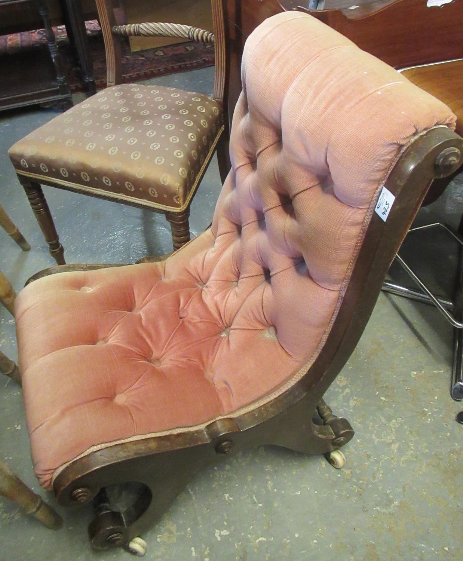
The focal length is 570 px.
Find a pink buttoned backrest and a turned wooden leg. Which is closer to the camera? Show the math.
Pink buttoned backrest: at (306, 171), depth ≈ 85.1 cm
Turned wooden leg: at (43, 217), depth ≈ 148.3 cm
Compare the depths: 85.1 < 148.3
Closer to the camera: pink buttoned backrest
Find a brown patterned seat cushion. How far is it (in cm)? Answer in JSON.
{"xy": [126, 144], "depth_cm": 132.9}
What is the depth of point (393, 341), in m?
1.44
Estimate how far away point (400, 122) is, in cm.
73.8
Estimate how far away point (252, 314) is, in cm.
104.6
